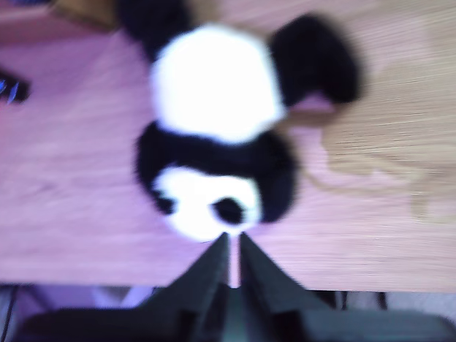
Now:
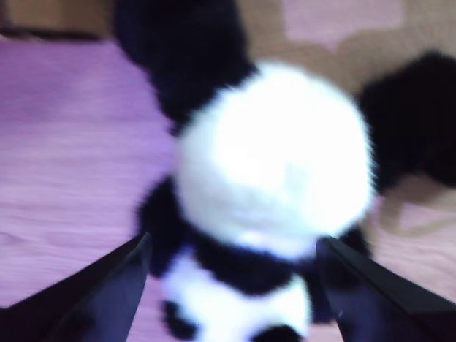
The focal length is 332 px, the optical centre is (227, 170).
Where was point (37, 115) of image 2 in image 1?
[68, 88]
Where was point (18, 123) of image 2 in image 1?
[55, 95]
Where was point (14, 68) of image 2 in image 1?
[53, 57]
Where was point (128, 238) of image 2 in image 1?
[130, 174]
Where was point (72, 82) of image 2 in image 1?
[92, 62]
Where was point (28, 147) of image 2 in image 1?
[61, 112]
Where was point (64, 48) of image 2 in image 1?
[87, 40]
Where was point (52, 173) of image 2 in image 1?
[77, 130]
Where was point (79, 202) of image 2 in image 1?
[95, 150]
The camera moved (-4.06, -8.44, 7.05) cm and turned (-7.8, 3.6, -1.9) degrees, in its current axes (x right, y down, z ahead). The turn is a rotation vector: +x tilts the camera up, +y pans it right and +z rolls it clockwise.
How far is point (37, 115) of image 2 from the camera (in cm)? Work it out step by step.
Same point in image 1: (68, 88)
Lens distortion: small
With the camera's turn undone = (68, 88) rotated by (7.8, -3.6, 1.9) degrees = (37, 28)
Shift in y = 28 - 115 = -87 px
Pixels from centre = 28 - 170 = -142 px
Depth = (focal length * move down - pixels from centre * move ahead) / shift = (332 * (-8.44) - (-142) * 7.05) / (-87) = (-2802.08 - (-1001.1)) / (-87) = -1800.98 / (-87) = 20.7 cm
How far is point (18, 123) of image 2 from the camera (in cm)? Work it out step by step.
Same point in image 1: (55, 95)
Lens distortion: small
With the camera's turn undone = (55, 95) rotated by (7.8, -3.6, 1.9) degrees = (23, 35)
Shift in y = 35 - 123 = -88 px
Pixels from centre = 35 - 170 = -135 px
Depth = (focal length * move down - pixels from centre * move ahead) / shift = (332 * (-8.44) - (-135) * 7.05) / (-88) = (-2802.08 - (-951.75)) / (-88) = -1850.33 / (-88) = 21.0 cm
